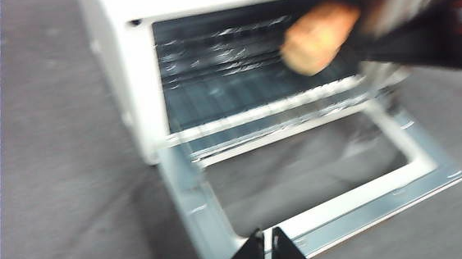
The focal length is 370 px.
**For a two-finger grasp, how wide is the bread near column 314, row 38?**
5.6 centimeters wide.

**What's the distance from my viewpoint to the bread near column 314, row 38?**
40.2 centimeters, roughly.

